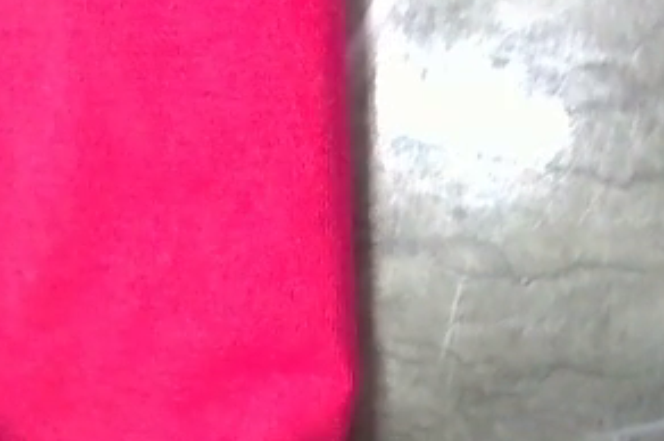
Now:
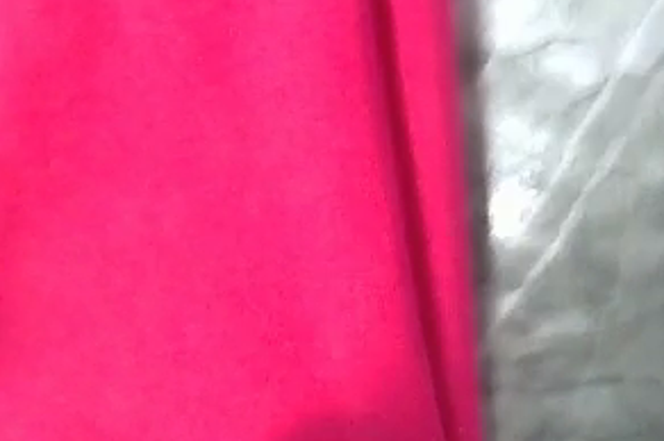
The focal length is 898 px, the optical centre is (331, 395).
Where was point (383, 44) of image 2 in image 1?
moved
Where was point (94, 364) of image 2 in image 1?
out of view
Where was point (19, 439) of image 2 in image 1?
out of view
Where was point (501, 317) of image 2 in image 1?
moved
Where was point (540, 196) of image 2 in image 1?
moved
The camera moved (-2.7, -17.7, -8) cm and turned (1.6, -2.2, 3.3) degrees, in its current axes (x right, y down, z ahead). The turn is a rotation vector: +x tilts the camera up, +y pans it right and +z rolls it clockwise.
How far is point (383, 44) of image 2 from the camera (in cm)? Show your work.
Same point in image 1: it moved, so can't triangulate
Depth by eye ≈ 11.6 cm
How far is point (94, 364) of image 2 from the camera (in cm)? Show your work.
Same point in image 1: out of view, so can't triangulate
Depth by eye ≈ 16.9 cm
